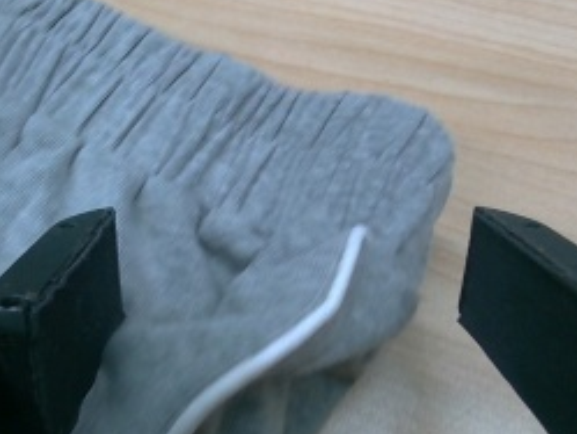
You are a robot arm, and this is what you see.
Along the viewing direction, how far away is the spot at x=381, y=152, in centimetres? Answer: 10.1cm
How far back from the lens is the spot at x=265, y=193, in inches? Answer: 4.1in
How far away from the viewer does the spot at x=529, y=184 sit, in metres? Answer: 0.163m
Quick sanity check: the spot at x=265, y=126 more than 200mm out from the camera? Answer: Nope
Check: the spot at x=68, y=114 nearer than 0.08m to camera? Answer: Nope
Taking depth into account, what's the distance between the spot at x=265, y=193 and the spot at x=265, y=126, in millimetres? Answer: 22mm
